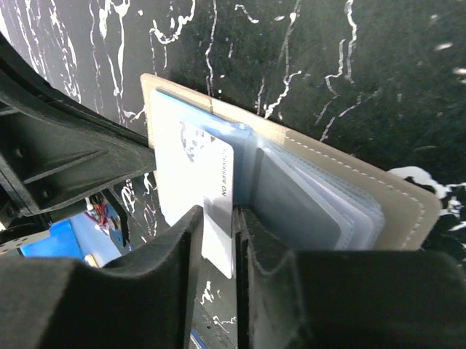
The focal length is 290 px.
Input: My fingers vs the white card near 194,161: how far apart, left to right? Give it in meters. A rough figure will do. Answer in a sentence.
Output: The side-to-side move that centers the gripper on the white card near 194,161 is 0.01 meters left.
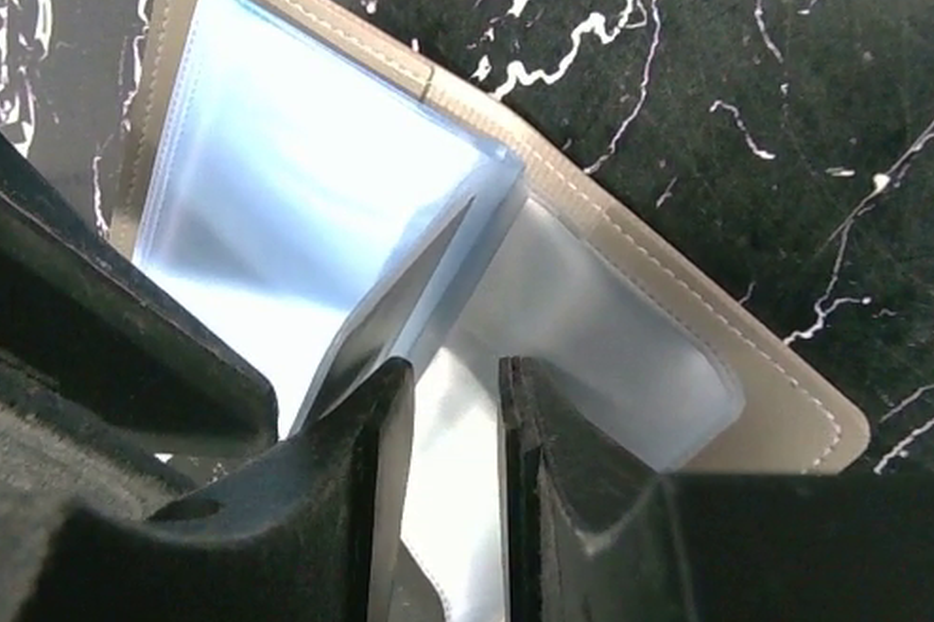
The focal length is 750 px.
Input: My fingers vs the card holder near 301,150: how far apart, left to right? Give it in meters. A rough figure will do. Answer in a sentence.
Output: The side-to-side move that centers the gripper on the card holder near 301,150 is 0.04 meters left.
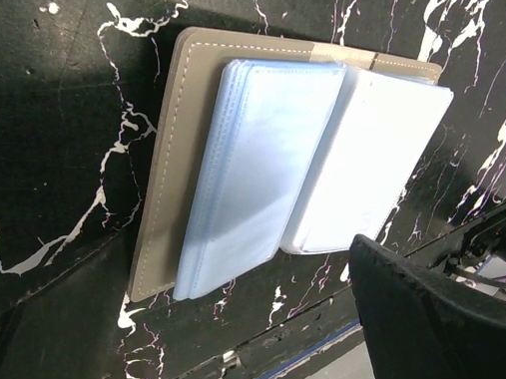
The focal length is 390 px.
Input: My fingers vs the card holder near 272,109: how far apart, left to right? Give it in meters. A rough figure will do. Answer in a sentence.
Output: The side-to-side move that centers the gripper on the card holder near 272,109 is 0.01 meters right.
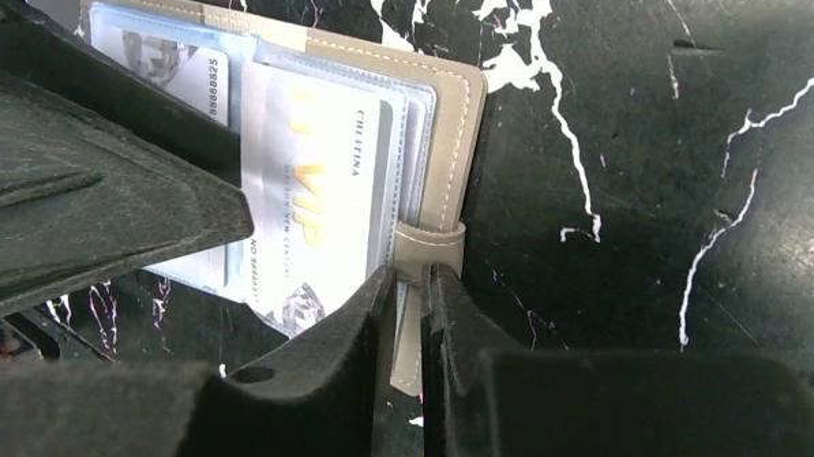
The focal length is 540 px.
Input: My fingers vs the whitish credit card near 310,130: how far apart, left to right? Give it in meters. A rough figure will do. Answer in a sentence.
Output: The side-to-side move that centers the gripper on the whitish credit card near 310,130 is 0.03 meters left.
